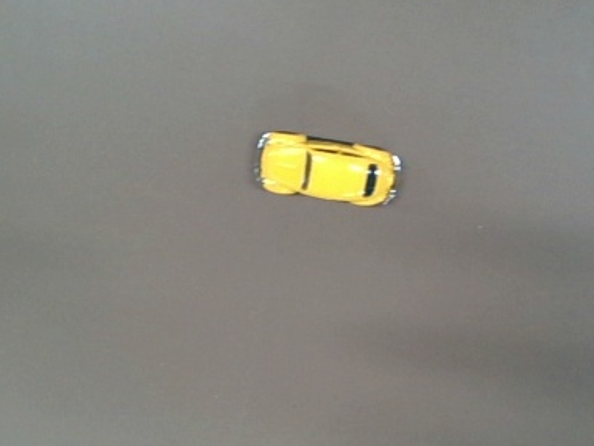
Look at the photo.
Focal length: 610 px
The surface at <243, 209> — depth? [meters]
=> 0.511m
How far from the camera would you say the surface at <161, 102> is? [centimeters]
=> 49.3cm
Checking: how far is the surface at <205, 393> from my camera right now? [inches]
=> 22.0in
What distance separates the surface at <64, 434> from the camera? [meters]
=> 0.580m
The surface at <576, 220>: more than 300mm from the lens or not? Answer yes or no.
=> yes
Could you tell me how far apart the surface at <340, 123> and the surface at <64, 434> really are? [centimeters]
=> 39.8cm
